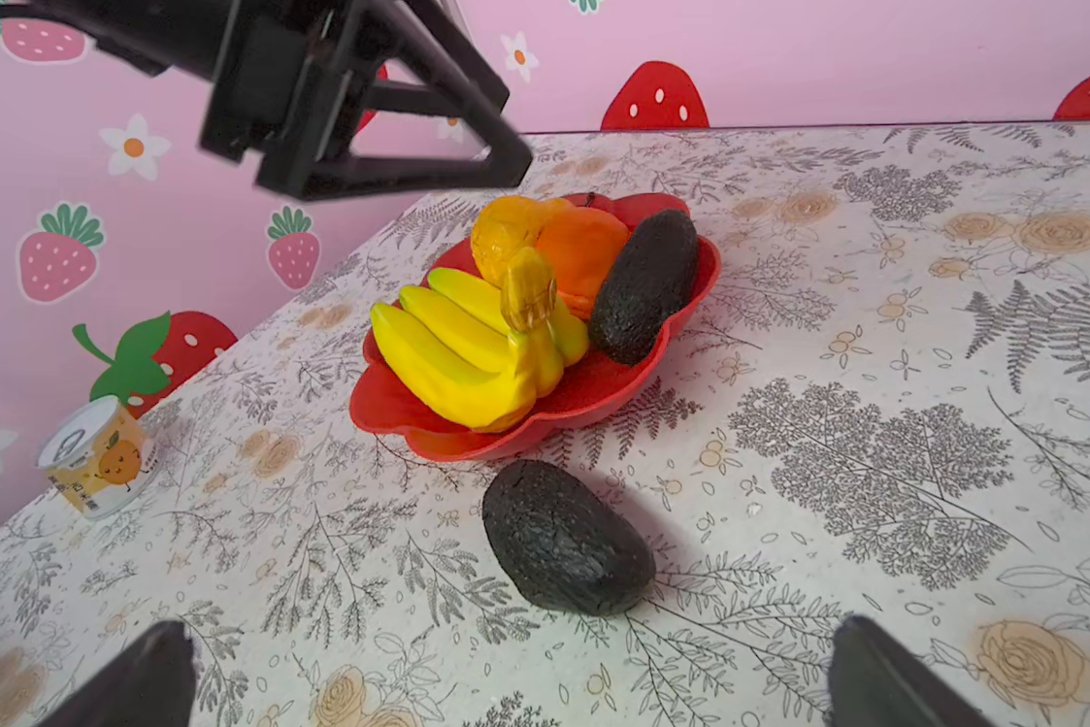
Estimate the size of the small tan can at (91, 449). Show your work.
Real span ≈ 8.5 cm
Endpoints: (65, 421), (134, 494)
Span in pixels = √((134 − 65)² + (494 − 421)²) = 100 px
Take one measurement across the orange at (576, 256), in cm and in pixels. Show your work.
Real span ≈ 4.9 cm
Endpoints: (537, 237), (608, 272)
Span in pixels = √((608 − 537)² + (272 − 237)²) = 79 px
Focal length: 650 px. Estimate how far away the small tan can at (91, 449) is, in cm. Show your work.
Depth = focal length × real span ÷ span in pixels = 650 × 8.5 ÷ 100 = 55.2 cm
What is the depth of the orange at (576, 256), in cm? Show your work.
Depth = focal length × real span ÷ span in pixels = 650 × 4.9 ÷ 79 = 40.3 cm
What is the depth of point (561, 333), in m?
0.375
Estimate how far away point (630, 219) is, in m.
0.478
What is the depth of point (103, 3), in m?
0.181
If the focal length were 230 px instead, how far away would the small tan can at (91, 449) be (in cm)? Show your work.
Depth = focal length × real span ÷ span in pixels = 230 × 8.5 ÷ 100 = 19.6 cm
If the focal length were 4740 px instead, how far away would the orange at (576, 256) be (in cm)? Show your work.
Depth = focal length × real span ÷ span in pixels = 4740 × 4.9 ÷ 79 = 294.0 cm
